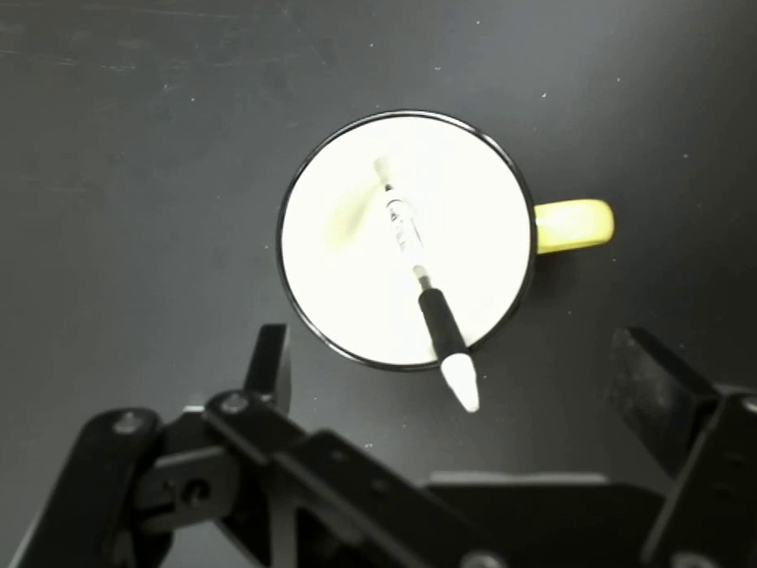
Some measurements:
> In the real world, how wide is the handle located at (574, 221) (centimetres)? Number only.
1.8
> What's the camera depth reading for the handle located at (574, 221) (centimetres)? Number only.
21.7
